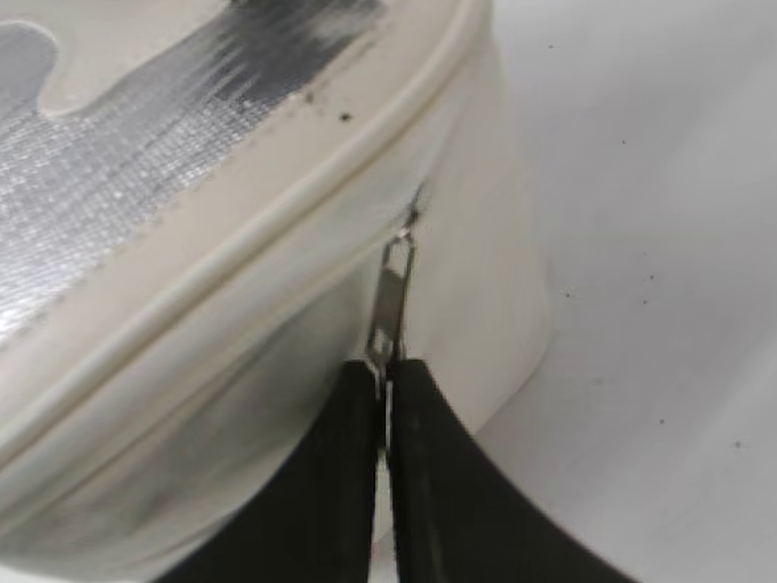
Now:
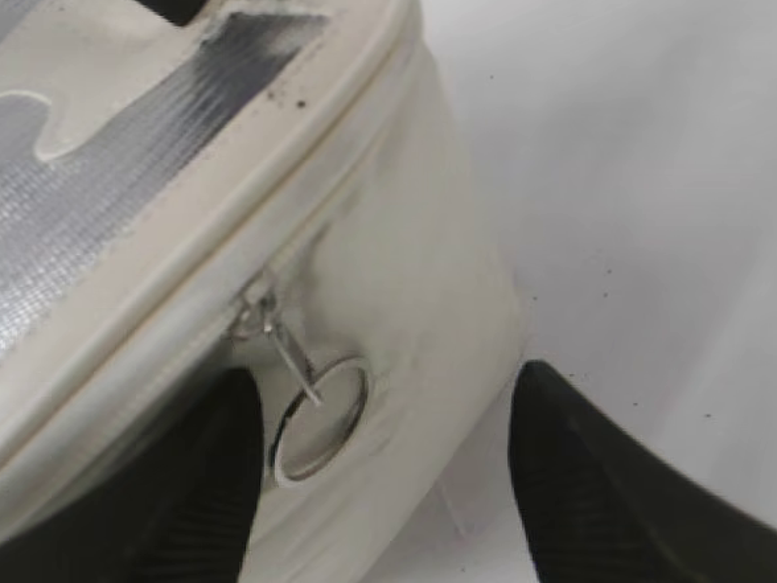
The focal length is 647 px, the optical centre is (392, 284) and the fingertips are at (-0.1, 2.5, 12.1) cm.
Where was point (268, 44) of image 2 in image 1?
[310, 20]
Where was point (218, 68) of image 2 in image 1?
[250, 38]
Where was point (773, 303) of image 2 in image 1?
out of view
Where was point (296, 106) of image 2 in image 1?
[339, 118]
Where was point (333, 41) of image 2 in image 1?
[388, 41]
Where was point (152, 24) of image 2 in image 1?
out of view
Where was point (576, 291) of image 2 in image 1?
[613, 294]
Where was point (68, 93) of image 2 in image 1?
[78, 35]
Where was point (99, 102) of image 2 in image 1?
[112, 55]
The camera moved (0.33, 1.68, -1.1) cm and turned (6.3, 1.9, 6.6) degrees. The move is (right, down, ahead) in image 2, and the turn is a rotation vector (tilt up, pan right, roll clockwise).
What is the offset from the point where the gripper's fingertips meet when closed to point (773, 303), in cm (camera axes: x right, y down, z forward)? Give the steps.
In image 1: out of view, so can't triangulate
Depth by eye ≈ 21.4 cm
Right of the camera = (x - centre x) × depth / focal length = (773 - 392) × 21.4 / 647 = 12.6 cm
Down from the camera = (y - centre y) × depth / focal length = (303 - 284) × 21.4 / 647 = 0.6 cm
From the fingertips = (right, down, depth) - fingertips = (12.6, 0.6, 21.4) - (-0.1, 2.5, 12.1) = (12.7, -1.9, 9.3) cm
Is that point where the fingertips would close? no
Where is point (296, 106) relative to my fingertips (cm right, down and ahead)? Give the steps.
In image 1: (339, 118)
Lens distortion: small
With the camera's turn undone = (339, 118) rotated by (-6.3, -1.9, -6.6) degrees = (304, 200)
Shift in y = 200 - 106 = 94 px
Pixels from centre = 200 - 284 = -84 px
Depth = (focal length × move down - pixels from centre × move ahead) / shift = (647 × 1.68 - (-84) × (-1.1)) / 94 = (1086.96 - 92.4) / 94 = 994.56 / 94 = 10.6 cm
Right of the camera = (x - centre x) × depth / focal length = (296 - 392) × 10.6 / 647 = -1.6 cm
Down from the camera = (y - centre y) × depth / focal length = (106 - 284) × 10.6 / 647 = -2.9 cm
From the fingertips = (right, down, depth) - fingertips = (-1.6, -2.9, 10.6) - (-0.1, 2.5, 12.1) = (-1.5, -5.4, -1.5) cm
Is that point where the fingertips would close? no
